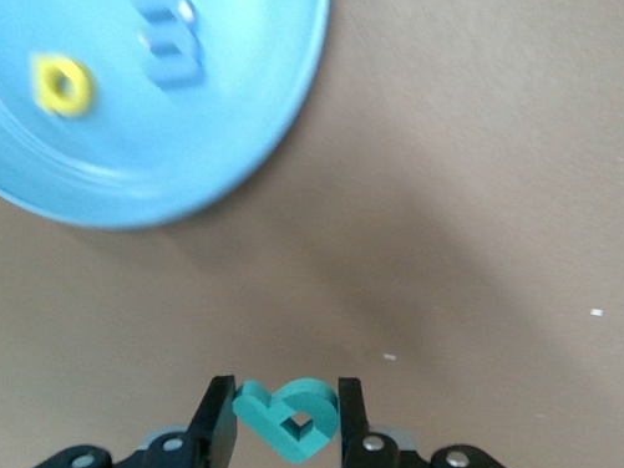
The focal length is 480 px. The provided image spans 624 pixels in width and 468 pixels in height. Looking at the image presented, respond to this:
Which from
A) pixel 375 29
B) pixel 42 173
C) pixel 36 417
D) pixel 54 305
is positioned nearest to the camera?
pixel 375 29

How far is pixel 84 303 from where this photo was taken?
0.251 meters

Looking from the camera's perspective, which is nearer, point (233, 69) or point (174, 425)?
point (233, 69)

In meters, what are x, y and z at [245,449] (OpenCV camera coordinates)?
(-0.035, 0.114, 0.256)

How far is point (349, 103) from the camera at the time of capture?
0.204m

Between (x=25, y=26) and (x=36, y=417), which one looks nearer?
(x=25, y=26)

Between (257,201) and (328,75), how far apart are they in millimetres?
64

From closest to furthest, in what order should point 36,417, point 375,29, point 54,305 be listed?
point 375,29
point 54,305
point 36,417

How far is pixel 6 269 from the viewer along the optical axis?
254mm

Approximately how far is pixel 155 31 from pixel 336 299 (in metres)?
0.143

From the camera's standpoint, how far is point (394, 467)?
109 mm

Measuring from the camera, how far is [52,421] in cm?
27.4

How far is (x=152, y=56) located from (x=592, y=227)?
201 mm

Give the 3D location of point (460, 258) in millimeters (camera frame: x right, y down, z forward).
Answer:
(66, 11, 213)

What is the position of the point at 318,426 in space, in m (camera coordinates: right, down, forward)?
(0.002, 0.061, 0.154)

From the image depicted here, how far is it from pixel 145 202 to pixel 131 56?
0.064 meters

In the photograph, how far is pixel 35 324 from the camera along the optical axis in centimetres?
25.9

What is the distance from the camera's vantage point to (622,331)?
0.209 m

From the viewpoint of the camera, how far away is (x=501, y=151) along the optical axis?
0.199 m

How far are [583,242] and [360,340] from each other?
0.351 ft

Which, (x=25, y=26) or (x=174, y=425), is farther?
(x=174, y=425)

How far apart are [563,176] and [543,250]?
33mm

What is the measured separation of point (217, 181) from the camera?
198 millimetres
